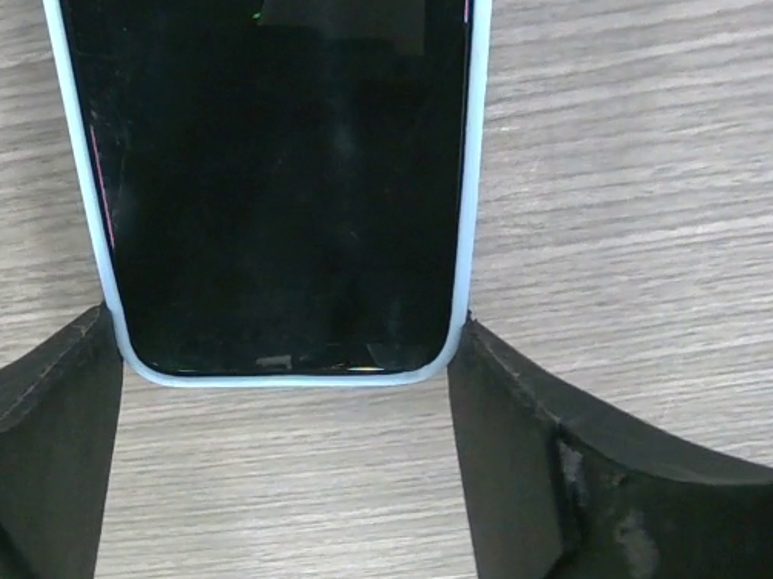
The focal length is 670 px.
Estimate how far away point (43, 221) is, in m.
0.14
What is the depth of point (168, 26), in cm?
11.6
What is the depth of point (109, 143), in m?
0.13
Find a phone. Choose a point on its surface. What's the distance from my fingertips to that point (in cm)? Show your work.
Where the fingertips would meet: at (289, 329), depth ≈ 14.9 cm
Phone: at (269, 6), depth ≈ 11.4 cm
Ahead = object depth - fingertip depth = 11.4 - 14.9 = -3.5 cm
Right of the fingertips ≈ -0.3 cm
Down from the fingertips ≈ -5.9 cm
Straight-line distance = √(ahead² + right² + down²) = √((-3.5)² + (-0.3)² + (-5.9)²) = 6.9 cm
